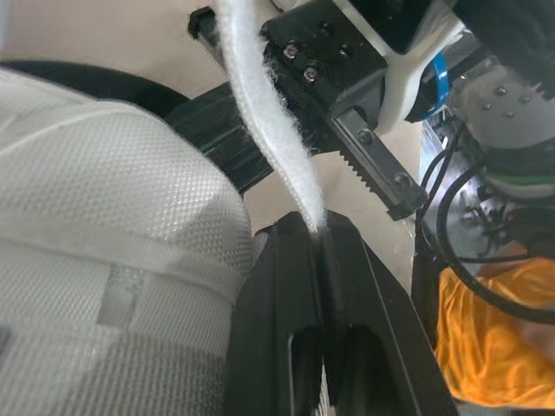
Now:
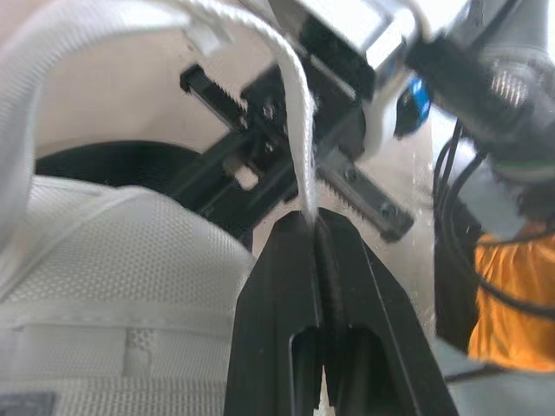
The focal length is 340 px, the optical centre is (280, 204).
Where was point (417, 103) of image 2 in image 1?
[437, 87]
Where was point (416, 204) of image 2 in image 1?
hidden
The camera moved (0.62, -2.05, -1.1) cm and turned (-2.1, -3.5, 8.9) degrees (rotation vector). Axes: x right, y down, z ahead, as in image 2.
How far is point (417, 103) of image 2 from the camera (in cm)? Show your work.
Same point in image 1: (437, 87)
Lens distortion: small
With the camera's turn undone = (437, 87) rotated by (2.1, 3.5, -8.9) degrees = (443, 44)
Parallax in y = 44 - 103 = -59 px
Pixels from centre = 44 - 204 = -160 px
Depth = (focal length × move down - pixels from centre × move ahead) / parallax = (340 × (-2.05) - (-160) × (-1.1)) / (-59) = (-697 - 176) / (-59) = -873 / (-59) = 14.8 cm
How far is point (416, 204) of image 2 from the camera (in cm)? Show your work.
Same point in image 1: hidden, so can't triangulate
Depth ≈ 31.3 cm
